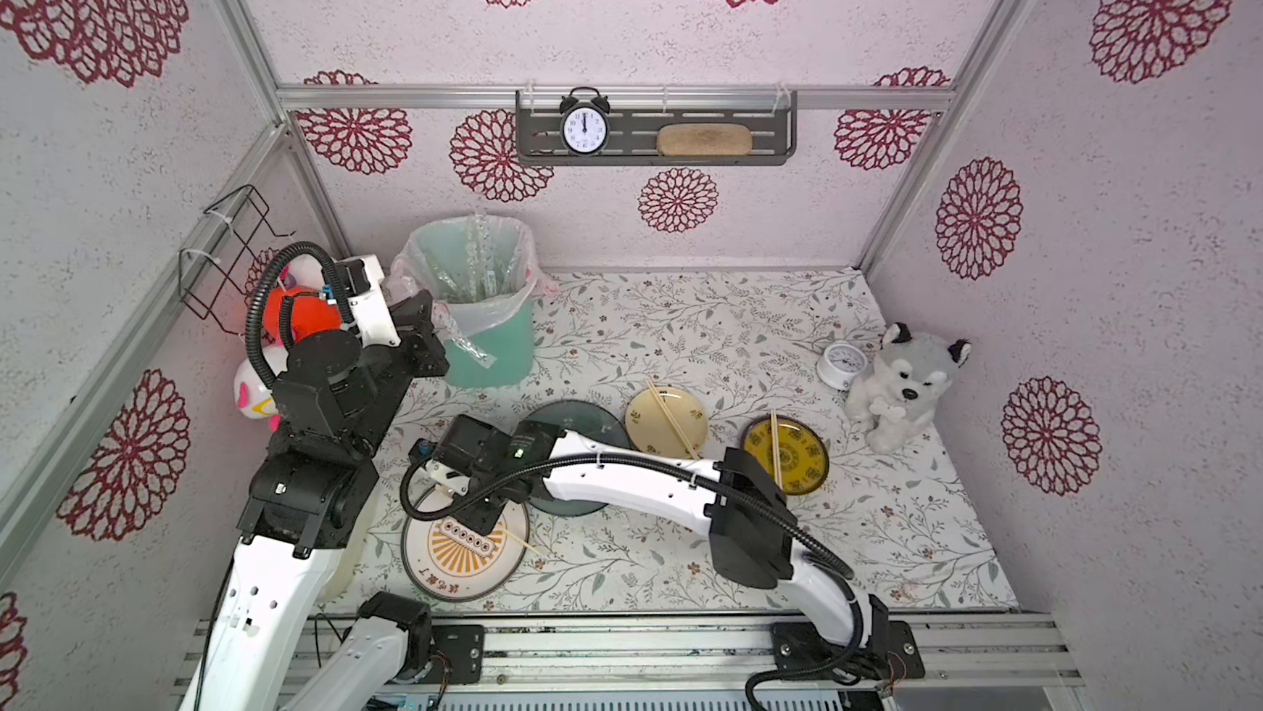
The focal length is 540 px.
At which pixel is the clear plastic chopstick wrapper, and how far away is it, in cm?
(483, 358), 66.7 cm
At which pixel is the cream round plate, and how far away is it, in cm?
(649, 429), 97.1 cm
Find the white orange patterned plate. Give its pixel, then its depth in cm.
(445, 555), 83.9 cm
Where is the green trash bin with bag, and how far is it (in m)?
(482, 278), 0.931 m
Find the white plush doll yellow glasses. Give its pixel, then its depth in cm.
(257, 400), 80.9 cm
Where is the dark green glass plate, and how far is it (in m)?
(586, 419), 0.987 m
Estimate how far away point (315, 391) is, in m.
0.41
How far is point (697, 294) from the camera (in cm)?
119.7
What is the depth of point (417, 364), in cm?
56.1
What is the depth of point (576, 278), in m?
1.23
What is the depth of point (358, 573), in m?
0.83
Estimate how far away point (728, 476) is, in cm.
52.8
